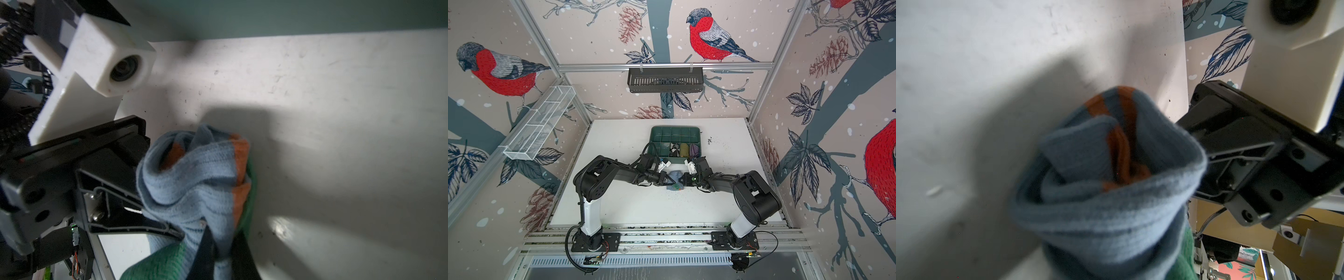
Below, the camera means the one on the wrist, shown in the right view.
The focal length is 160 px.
Query: Tell me the distance from the viewpoint to the sock located at (1114, 218).
Options: 12.0 centimeters | 8.5 centimeters | 4.2 centimeters | 6.0 centimeters
Result: 4.2 centimeters
Query: How far is the spot at (1220, 102) from where the picture was taken?
Options: 22.2 centimeters | 11.2 centimeters
Result: 11.2 centimeters
Query: Please estimate how far the sock located at (1114, 218) lies from the spot at (1258, 39).
Options: 6.0 centimeters | 11.4 centimeters
Result: 11.4 centimeters
Query: Give an estimate of the distance between the spot at (1209, 15) and the spot at (1199, 19). Give it in cm.
Result: 2.9 centimeters
